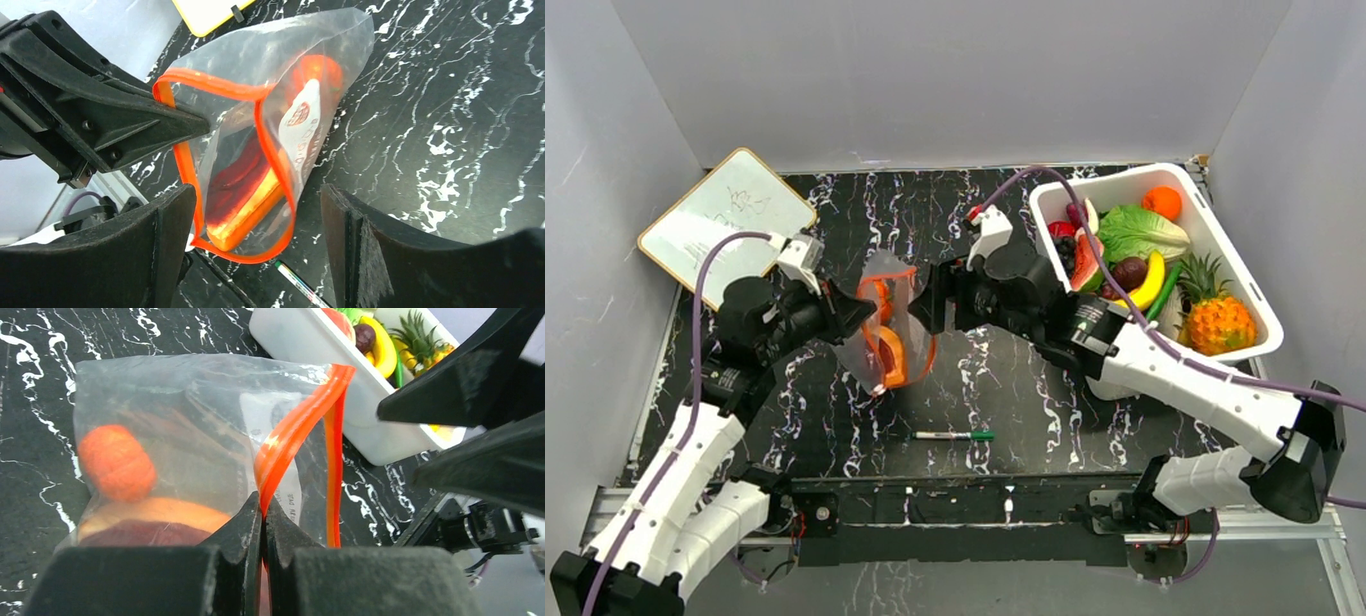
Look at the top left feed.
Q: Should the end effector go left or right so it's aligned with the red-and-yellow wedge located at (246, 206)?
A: Hmm, left.
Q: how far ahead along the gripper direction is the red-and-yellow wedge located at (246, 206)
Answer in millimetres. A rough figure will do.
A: The red-and-yellow wedge located at (246, 206): 46mm.
